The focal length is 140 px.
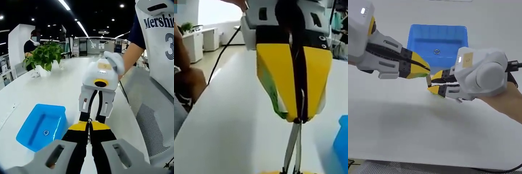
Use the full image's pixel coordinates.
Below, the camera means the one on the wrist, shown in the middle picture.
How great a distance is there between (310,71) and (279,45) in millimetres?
26

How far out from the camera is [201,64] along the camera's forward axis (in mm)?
2870

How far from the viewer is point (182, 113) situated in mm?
234

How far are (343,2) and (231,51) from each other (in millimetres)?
3070

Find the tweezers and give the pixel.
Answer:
(294, 147)

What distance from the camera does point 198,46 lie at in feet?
10.04

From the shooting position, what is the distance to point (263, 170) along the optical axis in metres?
0.14

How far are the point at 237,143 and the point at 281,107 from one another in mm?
136

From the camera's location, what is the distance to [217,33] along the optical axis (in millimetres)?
3880

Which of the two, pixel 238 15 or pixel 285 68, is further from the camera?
pixel 238 15

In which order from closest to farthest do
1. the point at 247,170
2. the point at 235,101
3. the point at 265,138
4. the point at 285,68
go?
1. the point at 285,68
2. the point at 247,170
3. the point at 265,138
4. the point at 235,101

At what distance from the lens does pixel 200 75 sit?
2.646 ft

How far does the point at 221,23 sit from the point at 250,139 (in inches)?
180.07

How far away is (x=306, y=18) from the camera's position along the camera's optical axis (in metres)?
0.10

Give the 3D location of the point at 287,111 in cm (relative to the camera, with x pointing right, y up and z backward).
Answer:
(1.4, -1.3, -7.1)

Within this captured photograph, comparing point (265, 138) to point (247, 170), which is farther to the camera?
point (265, 138)

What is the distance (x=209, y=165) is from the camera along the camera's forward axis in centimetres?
14.7

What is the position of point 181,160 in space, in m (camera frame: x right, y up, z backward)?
(-0.120, -0.093, -0.149)
